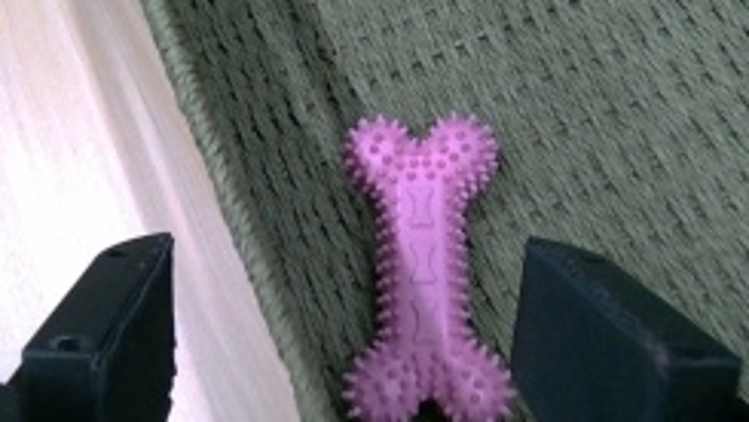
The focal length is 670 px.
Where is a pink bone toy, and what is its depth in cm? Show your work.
Position in the image: (426, 279)
Edge pixels: (429, 401), (432, 126)
Apparent span = sqrt((432 - 429)^2 + (401 - 126)^2) = 275 px
True span: about 9.8 cm
Distance from the camera = focal length * true span / apparent span = 670 * 9.8 / 275 = 23.9 cm
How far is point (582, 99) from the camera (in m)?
0.270
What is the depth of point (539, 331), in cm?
9.5
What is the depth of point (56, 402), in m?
0.069
